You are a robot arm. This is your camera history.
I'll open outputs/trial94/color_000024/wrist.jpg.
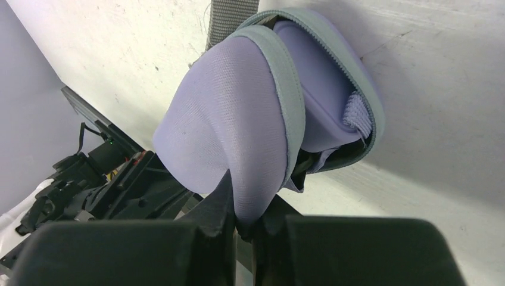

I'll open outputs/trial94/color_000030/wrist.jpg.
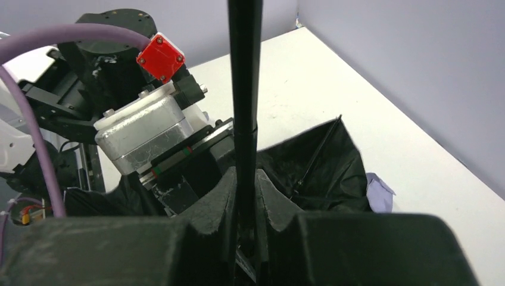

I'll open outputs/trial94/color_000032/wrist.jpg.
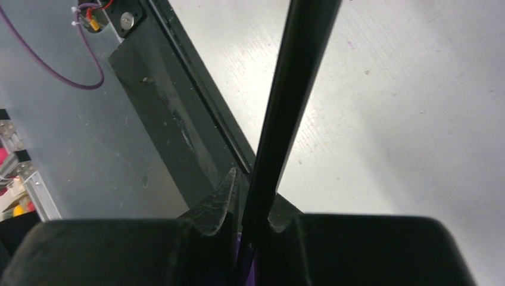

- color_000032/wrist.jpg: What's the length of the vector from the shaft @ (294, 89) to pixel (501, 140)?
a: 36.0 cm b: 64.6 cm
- a
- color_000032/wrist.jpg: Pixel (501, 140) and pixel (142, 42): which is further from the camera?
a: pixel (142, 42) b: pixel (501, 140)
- a
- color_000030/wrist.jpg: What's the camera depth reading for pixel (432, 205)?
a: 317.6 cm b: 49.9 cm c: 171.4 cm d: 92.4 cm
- b
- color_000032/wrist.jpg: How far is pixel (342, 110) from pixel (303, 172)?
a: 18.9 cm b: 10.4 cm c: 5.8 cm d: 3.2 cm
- b
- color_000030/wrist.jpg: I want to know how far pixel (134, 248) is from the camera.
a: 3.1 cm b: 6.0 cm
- a
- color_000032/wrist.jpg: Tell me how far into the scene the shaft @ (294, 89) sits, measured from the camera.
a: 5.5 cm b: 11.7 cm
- a
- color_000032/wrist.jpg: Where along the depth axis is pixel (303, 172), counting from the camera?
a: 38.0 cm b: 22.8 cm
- a
